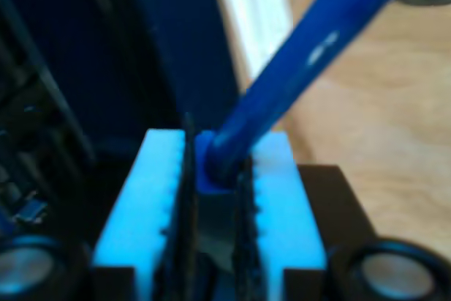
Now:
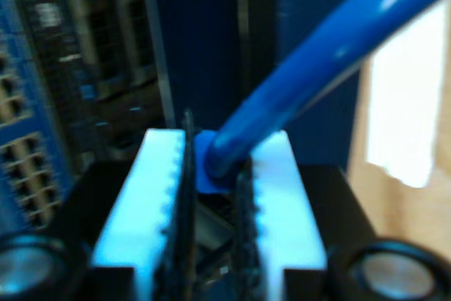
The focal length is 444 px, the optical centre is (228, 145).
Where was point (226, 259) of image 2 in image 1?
hidden
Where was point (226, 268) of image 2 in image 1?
hidden
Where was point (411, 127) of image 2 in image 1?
[265, 51]
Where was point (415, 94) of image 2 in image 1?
[256, 21]
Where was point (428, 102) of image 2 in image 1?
[269, 24]
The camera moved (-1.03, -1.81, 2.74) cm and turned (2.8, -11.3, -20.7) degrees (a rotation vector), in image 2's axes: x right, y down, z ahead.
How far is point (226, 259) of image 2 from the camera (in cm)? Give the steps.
Same point in image 1: hidden, so can't triangulate
Estimated depth: about 50.5 cm
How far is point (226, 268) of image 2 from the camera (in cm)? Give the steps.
Same point in image 1: hidden, so can't triangulate
Estimated depth: about 50.6 cm
